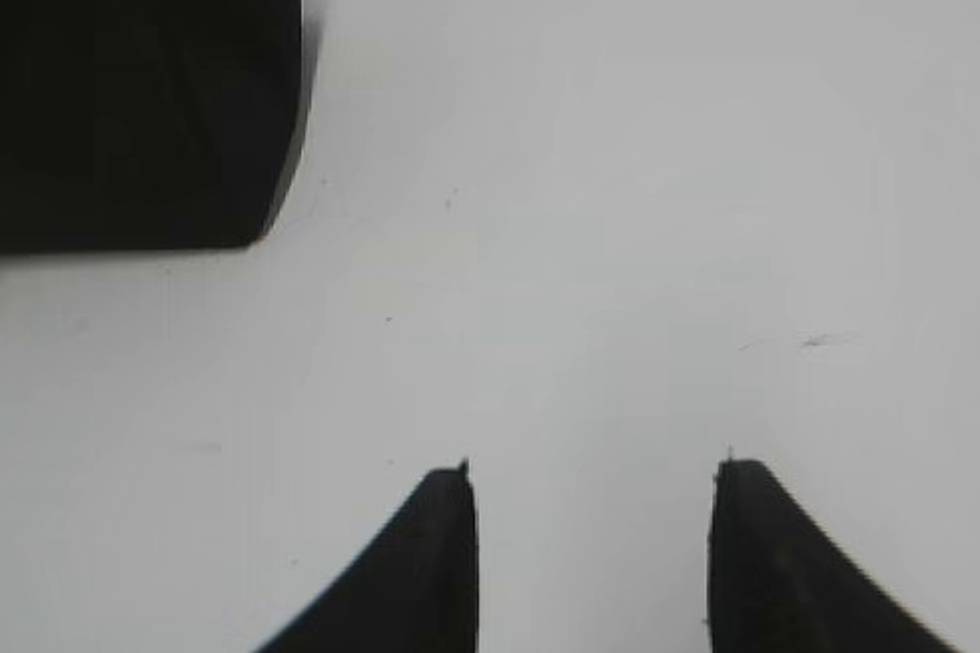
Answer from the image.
Looking at the gripper, is the bag at (x=128, y=78) off to its left or its right? -> left
How far forward along the approach axis does the bag at (x=128, y=78) sit relative to the gripper's fingertips? Answer in m. Just the number. -> 0.273
